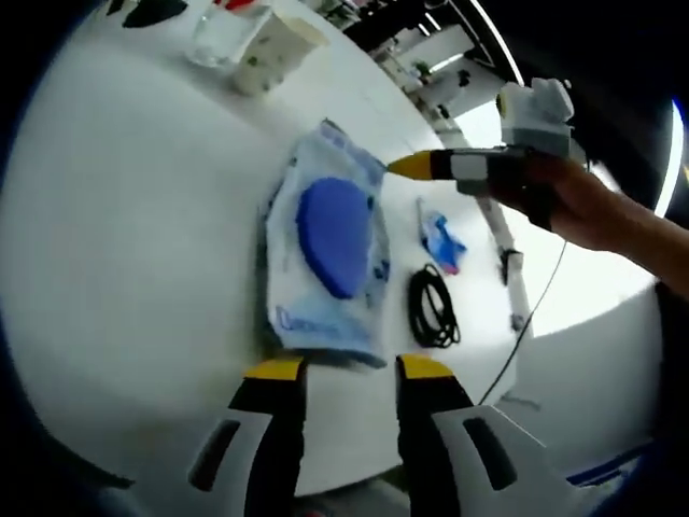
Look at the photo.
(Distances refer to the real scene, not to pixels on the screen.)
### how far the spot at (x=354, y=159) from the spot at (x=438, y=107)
372.7 cm

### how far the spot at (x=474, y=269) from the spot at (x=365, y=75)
62.7 cm

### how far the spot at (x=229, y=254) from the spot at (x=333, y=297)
7.8 cm

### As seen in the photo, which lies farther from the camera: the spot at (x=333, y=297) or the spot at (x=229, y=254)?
the spot at (x=333, y=297)

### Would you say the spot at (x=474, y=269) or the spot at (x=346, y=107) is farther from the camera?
the spot at (x=474, y=269)

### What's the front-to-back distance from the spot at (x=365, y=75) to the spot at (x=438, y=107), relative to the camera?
236.2 cm

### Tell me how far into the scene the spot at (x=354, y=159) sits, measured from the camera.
22.5 cm

